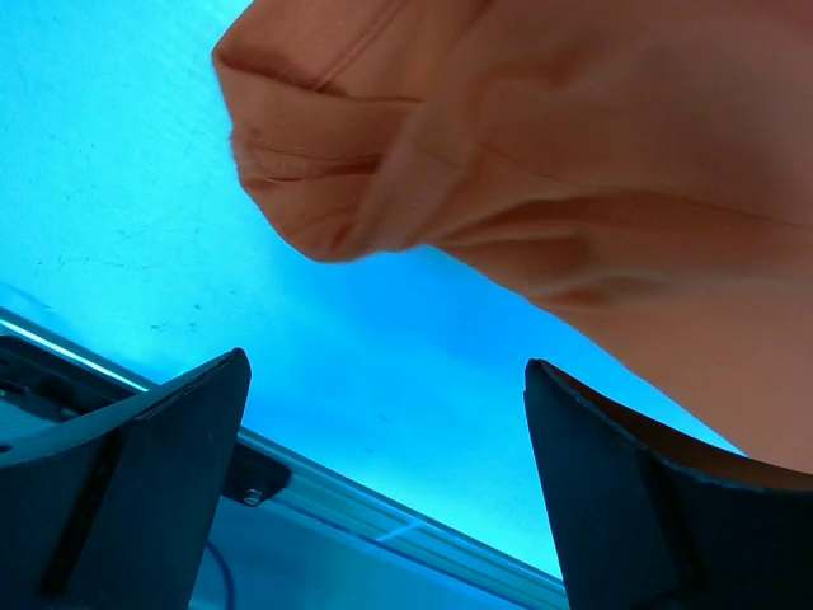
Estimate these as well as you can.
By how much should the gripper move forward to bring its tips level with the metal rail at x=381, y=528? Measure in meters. ~0.035 m
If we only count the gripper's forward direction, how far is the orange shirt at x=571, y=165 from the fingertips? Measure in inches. ~1.9 in
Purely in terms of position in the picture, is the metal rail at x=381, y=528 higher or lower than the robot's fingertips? lower
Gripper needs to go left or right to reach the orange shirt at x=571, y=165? right
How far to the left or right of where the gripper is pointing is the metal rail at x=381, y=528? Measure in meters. 0.013 m to the left
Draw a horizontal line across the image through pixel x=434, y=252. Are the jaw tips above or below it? below
